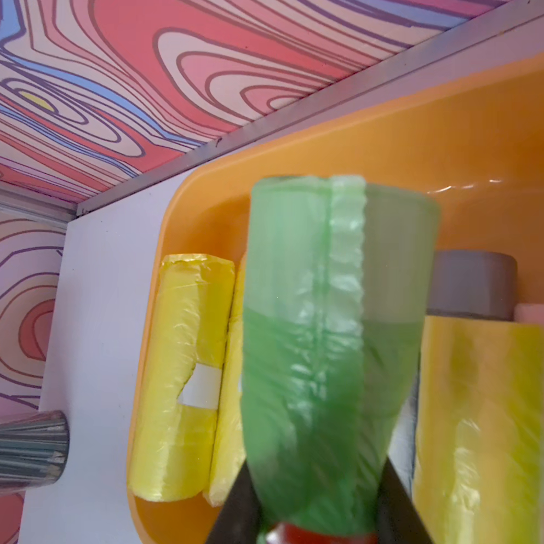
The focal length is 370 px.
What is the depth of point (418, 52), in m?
0.293
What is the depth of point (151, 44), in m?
0.314
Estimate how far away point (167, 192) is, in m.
0.444
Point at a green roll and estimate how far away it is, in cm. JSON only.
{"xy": [341, 235], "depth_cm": 7.3}
